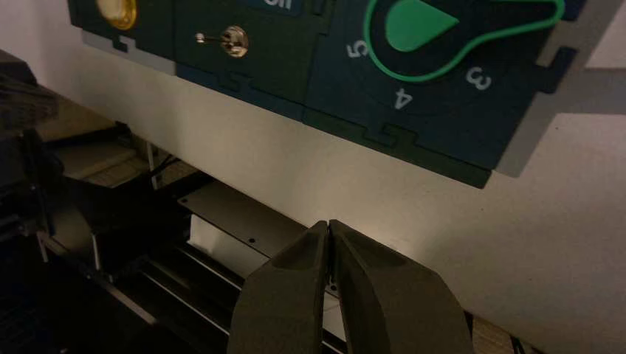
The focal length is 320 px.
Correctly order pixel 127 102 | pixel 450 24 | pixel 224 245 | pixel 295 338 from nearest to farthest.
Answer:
pixel 295 338
pixel 450 24
pixel 127 102
pixel 224 245

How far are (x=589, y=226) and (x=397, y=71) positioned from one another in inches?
7.23

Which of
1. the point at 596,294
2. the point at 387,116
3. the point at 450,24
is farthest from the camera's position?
the point at 596,294

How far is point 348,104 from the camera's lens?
163 millimetres

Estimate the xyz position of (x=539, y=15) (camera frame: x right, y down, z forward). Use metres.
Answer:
(0.077, -0.054, 0.105)

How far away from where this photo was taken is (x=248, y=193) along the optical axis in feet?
1.12

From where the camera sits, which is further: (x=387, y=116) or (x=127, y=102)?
(x=127, y=102)

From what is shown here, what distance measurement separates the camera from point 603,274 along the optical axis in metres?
0.21

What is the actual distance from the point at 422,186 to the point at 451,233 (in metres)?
0.04

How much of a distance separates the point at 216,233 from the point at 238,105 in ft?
0.90

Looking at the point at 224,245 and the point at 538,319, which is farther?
the point at 224,245

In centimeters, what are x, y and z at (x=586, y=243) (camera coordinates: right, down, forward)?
(18.5, 4.6, 21.0)

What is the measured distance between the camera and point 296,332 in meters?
0.07

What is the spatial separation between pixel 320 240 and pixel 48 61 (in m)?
0.52

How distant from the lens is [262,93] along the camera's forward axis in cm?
18.5

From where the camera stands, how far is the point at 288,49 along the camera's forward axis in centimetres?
16.7

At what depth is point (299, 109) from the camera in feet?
0.58

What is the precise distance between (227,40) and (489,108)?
142 mm

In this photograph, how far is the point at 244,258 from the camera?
500 mm

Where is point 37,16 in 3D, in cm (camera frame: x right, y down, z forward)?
(-35.9, -20.8, 40.8)

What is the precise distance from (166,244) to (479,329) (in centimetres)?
36.3

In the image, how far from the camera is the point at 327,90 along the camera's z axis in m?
0.17

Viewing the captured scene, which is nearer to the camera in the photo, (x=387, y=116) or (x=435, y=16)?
(x=435, y=16)
